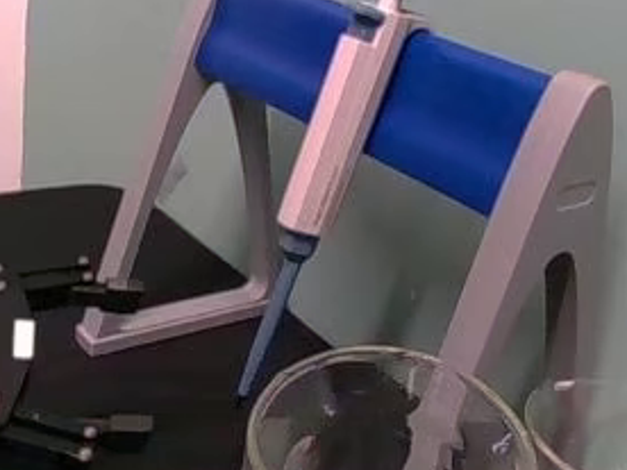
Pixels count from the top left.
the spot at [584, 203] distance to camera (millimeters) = 399
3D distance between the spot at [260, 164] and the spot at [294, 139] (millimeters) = 52
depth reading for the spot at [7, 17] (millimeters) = 1064
